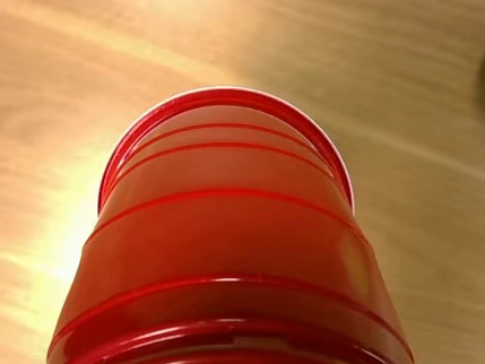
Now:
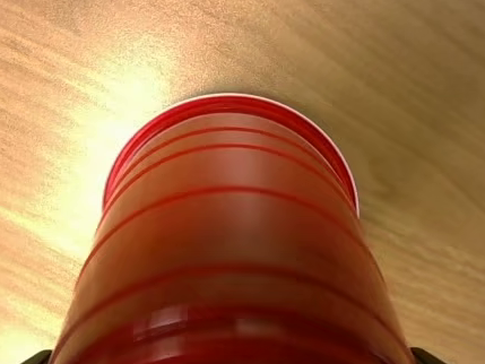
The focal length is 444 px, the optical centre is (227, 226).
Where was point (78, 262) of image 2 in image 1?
[49, 278]
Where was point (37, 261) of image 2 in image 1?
[24, 282]
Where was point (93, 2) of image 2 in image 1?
[40, 131]
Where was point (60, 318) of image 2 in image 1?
[42, 317]
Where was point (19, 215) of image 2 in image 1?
[11, 254]
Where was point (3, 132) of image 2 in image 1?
out of view
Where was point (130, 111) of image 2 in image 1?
[67, 183]
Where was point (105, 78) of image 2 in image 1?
[51, 168]
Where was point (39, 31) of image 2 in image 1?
[13, 149]
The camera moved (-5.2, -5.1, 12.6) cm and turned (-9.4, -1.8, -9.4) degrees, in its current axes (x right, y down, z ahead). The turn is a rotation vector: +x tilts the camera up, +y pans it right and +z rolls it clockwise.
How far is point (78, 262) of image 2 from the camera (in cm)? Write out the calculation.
In image 1: (49, 278)
Lens distortion: small
Corrected for the turn = (49, 278) rotated by (9.4, 1.8, 9.4) degrees = (65, 177)
Parallax in y = 177 - 262 = -85 px
Pixels from centre = 177 - 226 = -49 px
Depth = (focal length * move down - pixels from centre * move ahead) / parallax = (444 * (-5.1) - (-49) * 12.6) / (-85) = (-2264.4 - (-617.4)) / (-85) = -1647 / (-85) = 19.4 cm
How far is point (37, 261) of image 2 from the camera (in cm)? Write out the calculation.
In image 1: (24, 282)
Lens distortion: small
Corrected for the turn = (24, 282) rotated by (9.4, 1.8, 9.4) degrees = (40, 177)
Parallax in y = 177 - 261 = -84 px
Pixels from centre = 177 - 226 = -49 px
Depth = (focal length * move down - pixels from centre * move ahead) / parallax = (444 * (-5.1) - (-49) * 12.6) / (-84) = (-2264.4 - (-617.4)) / (-84) = -1647 / (-84) = 19.6 cm
